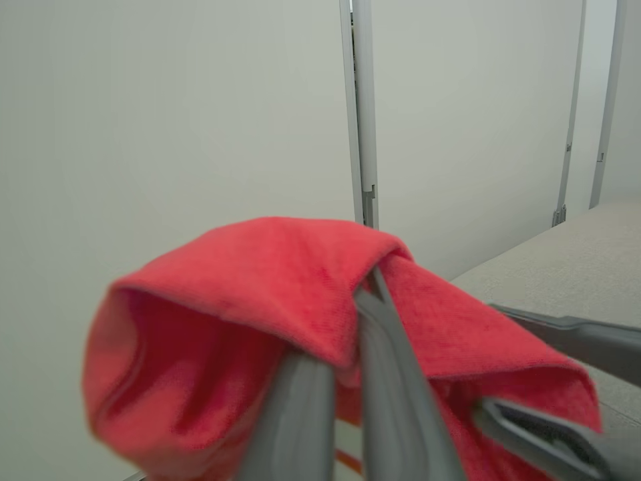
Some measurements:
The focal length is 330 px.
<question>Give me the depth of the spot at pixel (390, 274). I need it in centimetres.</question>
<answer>10</answer>
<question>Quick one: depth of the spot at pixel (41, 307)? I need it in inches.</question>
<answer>21</answer>
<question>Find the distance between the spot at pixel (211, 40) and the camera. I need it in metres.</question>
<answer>0.54</answer>
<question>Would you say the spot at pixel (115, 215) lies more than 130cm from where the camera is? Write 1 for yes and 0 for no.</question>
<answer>0</answer>
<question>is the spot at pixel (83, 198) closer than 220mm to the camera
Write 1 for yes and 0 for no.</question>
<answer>0</answer>
